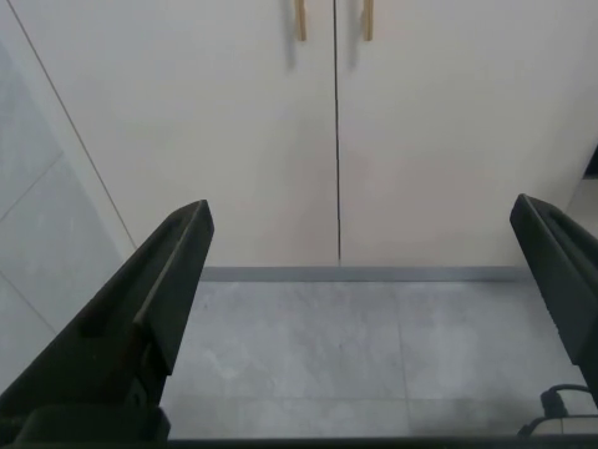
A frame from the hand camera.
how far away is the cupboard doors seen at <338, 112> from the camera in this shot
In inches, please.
23.5 inches, roughly.
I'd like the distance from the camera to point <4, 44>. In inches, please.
Estimated at 22.4 inches.
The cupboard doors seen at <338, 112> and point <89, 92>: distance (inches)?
roughly 14.1 inches
